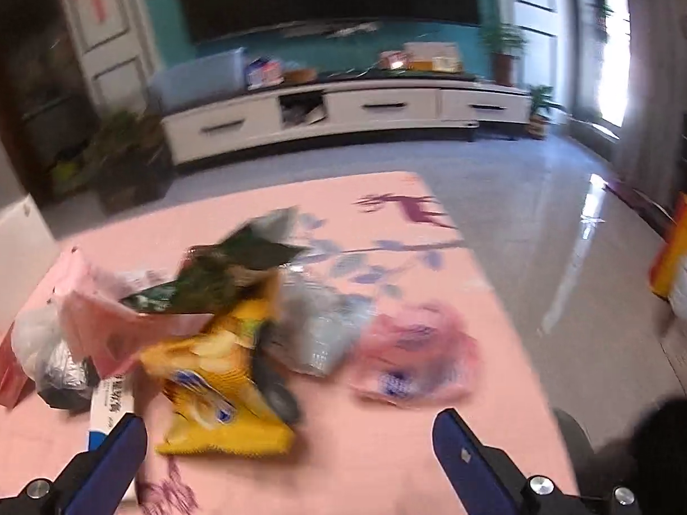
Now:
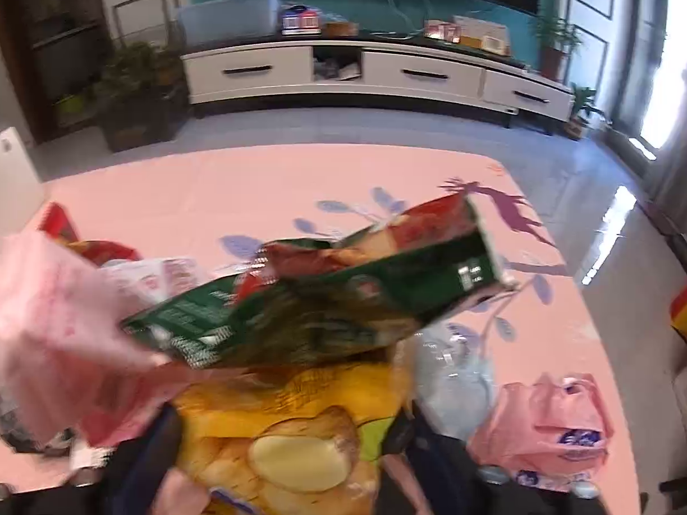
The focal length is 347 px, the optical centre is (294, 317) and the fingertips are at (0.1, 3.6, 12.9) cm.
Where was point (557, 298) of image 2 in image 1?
[448, 265]
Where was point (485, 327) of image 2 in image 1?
[378, 293]
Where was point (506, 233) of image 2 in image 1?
[406, 225]
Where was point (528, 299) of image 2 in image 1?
[420, 270]
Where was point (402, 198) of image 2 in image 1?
[322, 217]
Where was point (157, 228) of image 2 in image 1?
[147, 260]
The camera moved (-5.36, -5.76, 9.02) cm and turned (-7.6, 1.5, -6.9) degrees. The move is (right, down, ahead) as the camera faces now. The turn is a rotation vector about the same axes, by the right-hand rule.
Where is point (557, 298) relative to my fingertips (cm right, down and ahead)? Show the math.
Match in image 1: (448, 265)
Lens distortion: too large to triangulate
Depth: about 20.4 cm
Right of the camera: about 19.6 cm
Down from the camera: about -1.4 cm
Offset = (right, down, depth) - fingertips = (19.6, -1.4, 20.4) - (0.1, 3.6, 12.9) = (19.5, -5.0, 7.5) cm
Between the fingers? no
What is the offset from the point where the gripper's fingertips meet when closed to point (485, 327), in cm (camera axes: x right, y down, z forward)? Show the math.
Match in image 1: (378, 293)
Lens distortion: too large to triangulate
Depth: about 19.5 cm
Right of the camera: about 12.1 cm
Down from the camera: about 0.6 cm
Offset = (right, down, depth) - fingertips = (12.1, 0.6, 19.5) - (0.1, 3.6, 12.9) = (12.0, -3.0, 6.6) cm
Between the fingers? no
